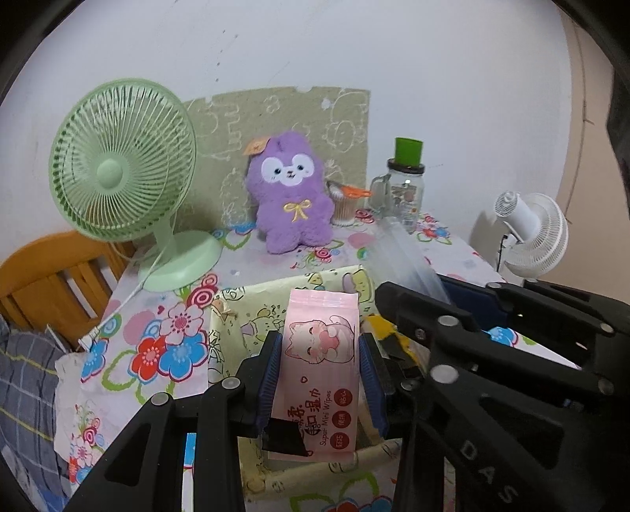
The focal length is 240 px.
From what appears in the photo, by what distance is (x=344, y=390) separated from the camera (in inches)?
4.11

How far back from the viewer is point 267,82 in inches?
13.29

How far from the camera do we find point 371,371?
0.084 meters

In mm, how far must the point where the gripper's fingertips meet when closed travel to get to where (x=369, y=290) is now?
108

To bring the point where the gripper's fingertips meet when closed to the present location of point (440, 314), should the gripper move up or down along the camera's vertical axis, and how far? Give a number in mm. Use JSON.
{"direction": "up", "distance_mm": 20}

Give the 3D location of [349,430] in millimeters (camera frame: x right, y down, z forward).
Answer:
(15, 72, 96)

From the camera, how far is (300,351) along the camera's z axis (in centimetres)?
11.4

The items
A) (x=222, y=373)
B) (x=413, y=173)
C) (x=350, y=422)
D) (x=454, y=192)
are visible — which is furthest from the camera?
(x=454, y=192)

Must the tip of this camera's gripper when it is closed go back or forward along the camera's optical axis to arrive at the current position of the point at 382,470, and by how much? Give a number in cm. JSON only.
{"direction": "forward", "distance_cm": 2.3}

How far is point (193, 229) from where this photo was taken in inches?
18.84

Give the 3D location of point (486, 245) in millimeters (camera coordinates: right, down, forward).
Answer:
(664, -118, 778)

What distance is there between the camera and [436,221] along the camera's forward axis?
51.2 centimetres

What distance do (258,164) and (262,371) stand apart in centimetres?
37.8

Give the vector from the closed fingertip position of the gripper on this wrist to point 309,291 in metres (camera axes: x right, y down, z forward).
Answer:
(-0.005, -0.026, 0.008)

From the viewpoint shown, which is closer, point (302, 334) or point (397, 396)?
point (397, 396)

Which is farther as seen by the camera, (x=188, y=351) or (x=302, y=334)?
(x=188, y=351)

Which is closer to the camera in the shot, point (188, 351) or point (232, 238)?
point (188, 351)

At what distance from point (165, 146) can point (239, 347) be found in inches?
9.22

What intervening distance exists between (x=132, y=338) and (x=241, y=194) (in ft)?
1.127

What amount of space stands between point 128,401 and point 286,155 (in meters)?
0.439

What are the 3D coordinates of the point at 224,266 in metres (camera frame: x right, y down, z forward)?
(-0.157, -0.016, 0.388)

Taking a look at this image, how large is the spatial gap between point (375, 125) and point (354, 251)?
29.2 cm

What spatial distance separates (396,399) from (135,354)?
1.061 ft

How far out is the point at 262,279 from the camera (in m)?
0.358

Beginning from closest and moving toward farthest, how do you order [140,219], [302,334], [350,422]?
[350,422] → [302,334] → [140,219]

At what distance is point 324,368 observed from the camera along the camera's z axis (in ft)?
0.360

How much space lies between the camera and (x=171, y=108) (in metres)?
0.187
